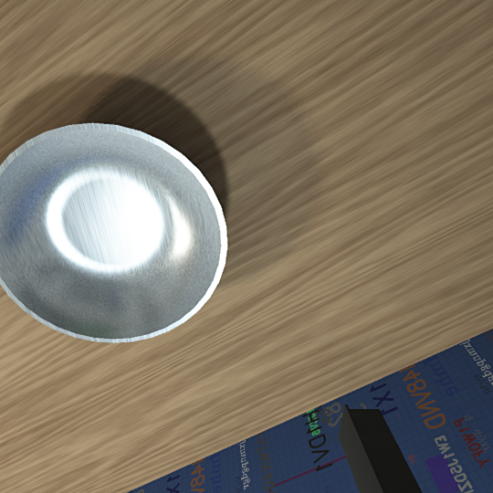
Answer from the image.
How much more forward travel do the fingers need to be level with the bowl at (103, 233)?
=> 7.5 inches
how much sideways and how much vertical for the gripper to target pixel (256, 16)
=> right 1.8 inches and up 3.4 inches
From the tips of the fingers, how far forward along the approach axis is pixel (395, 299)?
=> 7.4 inches
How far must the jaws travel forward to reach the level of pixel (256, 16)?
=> 7.3 inches
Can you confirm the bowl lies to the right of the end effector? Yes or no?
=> no
